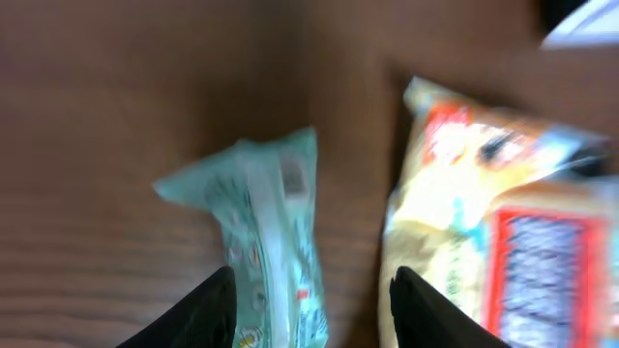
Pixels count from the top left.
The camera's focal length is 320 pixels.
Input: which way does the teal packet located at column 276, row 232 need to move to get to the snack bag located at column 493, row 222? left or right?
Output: right
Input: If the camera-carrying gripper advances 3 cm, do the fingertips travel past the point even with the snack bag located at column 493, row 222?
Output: no
